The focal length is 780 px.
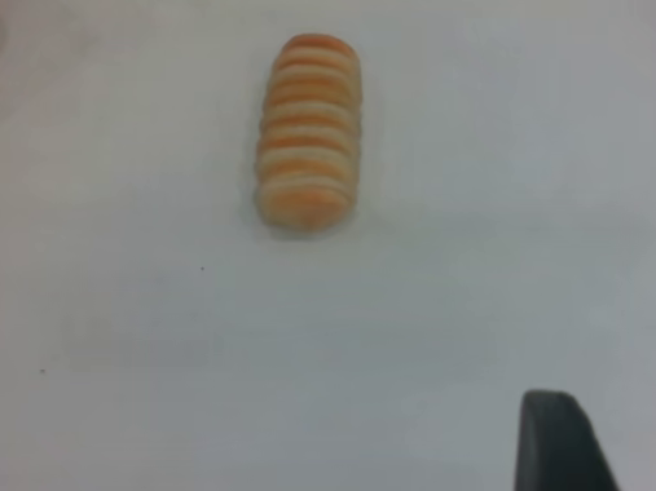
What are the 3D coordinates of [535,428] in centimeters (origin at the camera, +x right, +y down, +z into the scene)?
(3.0, 2.6, 11.2)

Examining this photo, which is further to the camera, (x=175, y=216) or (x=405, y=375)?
(x=175, y=216)

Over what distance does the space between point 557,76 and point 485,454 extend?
282mm

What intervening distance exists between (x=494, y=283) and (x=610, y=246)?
0.263 feet

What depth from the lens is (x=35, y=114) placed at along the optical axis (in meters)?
0.533

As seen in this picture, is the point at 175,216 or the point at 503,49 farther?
the point at 503,49

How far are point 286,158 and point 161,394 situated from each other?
0.154 metres

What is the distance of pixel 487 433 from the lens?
42.6 cm

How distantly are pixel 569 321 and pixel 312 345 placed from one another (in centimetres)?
15.3

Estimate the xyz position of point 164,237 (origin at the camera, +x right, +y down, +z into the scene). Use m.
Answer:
(-0.100, -0.005, 0.487)

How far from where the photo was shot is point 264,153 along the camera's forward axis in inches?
18.90

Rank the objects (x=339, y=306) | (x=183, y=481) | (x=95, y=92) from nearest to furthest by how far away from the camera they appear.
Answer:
(x=183, y=481)
(x=339, y=306)
(x=95, y=92)

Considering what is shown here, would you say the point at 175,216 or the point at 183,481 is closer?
the point at 183,481

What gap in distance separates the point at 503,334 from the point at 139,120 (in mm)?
276

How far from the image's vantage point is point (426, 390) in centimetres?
43.8

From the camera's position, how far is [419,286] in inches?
18.59

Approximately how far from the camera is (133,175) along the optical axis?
510mm

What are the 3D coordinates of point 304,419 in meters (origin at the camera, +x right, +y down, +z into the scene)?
(-0.013, 0.095, 0.429)

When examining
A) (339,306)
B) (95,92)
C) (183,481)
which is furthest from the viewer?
(95,92)

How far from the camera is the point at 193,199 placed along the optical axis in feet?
1.644

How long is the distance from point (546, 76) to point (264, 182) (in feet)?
0.750

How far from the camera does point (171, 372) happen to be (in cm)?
44.1

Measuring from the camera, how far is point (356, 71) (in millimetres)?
521
